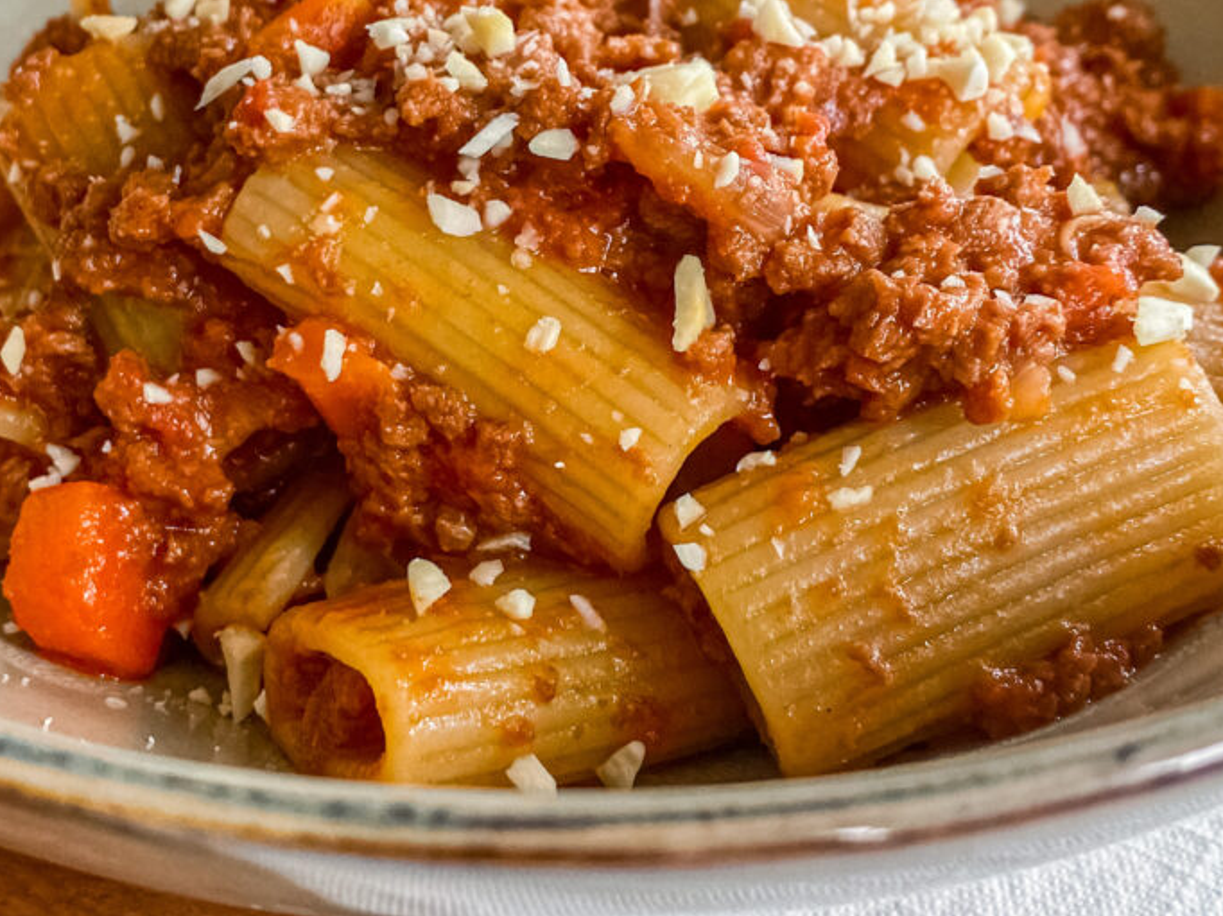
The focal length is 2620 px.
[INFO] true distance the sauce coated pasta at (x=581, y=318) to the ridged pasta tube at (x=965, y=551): 3.9 cm.
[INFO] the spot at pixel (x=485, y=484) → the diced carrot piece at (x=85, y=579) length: 3.6 cm.
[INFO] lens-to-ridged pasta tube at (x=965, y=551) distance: 22.4 cm.
